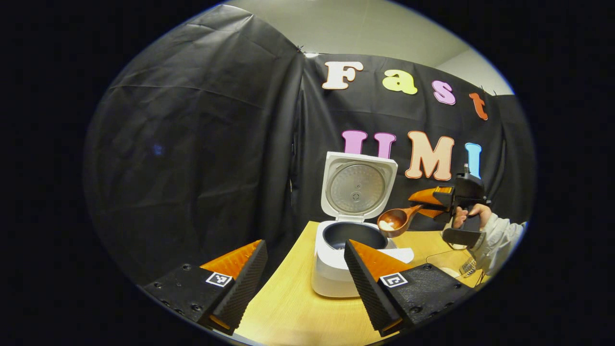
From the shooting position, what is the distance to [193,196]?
36.8 centimetres

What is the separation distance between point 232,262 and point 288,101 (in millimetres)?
881

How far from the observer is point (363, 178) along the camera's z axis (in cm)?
44.8

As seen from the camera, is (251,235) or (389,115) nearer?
(251,235)

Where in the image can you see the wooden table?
(289, 308)

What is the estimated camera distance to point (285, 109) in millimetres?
773

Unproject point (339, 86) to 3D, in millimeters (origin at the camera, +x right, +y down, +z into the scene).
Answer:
(205, -657, 840)

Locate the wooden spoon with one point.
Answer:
(395, 221)

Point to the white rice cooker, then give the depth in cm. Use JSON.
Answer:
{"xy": [337, 269], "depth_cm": 23.7}

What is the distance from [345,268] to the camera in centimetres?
23.4

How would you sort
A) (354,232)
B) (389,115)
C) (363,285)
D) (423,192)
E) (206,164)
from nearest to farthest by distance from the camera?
(363,285), (423,192), (206,164), (354,232), (389,115)

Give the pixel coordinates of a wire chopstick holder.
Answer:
(468, 265)

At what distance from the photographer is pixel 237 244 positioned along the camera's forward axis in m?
0.53

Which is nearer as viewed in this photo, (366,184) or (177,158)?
(177,158)

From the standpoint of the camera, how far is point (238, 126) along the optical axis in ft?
1.64

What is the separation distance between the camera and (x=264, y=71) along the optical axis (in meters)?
0.55

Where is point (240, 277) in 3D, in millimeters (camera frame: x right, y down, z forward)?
(-46, 79, 75)

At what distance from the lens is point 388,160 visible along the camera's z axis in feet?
1.38

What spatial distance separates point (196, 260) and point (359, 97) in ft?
4.01

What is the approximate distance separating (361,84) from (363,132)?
38.5 cm

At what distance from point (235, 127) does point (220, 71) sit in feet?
0.82
